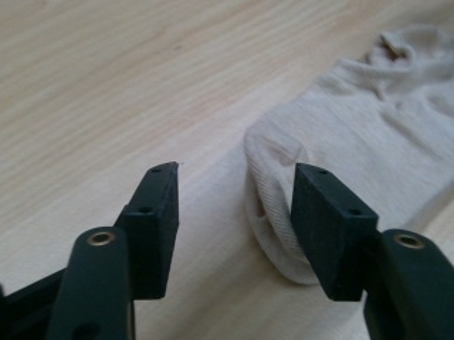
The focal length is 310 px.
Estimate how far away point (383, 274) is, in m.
0.06
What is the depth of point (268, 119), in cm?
16.8
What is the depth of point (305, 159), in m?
0.15
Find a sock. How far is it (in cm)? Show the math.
Pixel: (389, 122)
Opposite edges: (323, 77), (427, 219)
Size in the image = sqrt((427 - 323)^2 + (219 - 77)^2) = 176 px
Real size: about 9.8 cm
Depth = focal length * real size / size in the image = 310 * 9.8 / 176 = 17.3 cm
